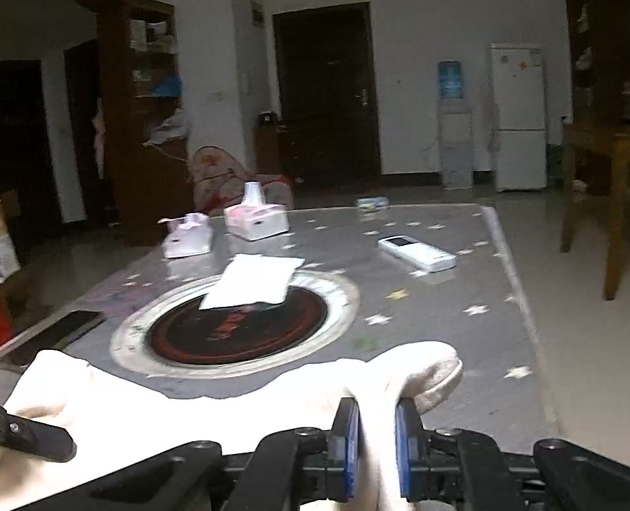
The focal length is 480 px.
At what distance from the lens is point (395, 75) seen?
4646 millimetres

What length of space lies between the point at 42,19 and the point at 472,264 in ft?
16.201

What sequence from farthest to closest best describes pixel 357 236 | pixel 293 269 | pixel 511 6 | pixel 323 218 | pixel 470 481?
pixel 511 6, pixel 323 218, pixel 357 236, pixel 293 269, pixel 470 481

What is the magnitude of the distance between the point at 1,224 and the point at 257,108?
3041 millimetres

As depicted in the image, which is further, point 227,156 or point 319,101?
point 319,101

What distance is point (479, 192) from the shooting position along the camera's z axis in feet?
14.594

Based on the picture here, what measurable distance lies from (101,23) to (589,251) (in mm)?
4075

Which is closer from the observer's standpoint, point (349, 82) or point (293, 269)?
point (293, 269)

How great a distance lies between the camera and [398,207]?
105.0 centimetres

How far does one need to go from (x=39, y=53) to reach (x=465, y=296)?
17.986ft

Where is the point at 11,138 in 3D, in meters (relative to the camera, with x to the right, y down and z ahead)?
(-3.206, -1.263, 4.165)

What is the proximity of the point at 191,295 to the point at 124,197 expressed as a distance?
11.848ft

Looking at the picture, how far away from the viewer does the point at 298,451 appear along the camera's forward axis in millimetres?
87

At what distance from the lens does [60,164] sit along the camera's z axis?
4.620 metres

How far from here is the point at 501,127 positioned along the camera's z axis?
4151 millimetres

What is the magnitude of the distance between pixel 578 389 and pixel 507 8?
4.198 metres

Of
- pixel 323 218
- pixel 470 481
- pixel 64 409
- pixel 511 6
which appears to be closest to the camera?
pixel 470 481

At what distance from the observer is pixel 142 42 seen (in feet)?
12.101

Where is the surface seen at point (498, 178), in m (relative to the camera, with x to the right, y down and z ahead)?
(1.723, -0.755, 4.269)

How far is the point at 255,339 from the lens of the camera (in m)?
0.532

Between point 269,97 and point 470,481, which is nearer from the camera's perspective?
point 470,481

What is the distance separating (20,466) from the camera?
0.212 metres

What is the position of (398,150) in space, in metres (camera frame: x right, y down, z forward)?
(0.857, -1.108, 4.868)
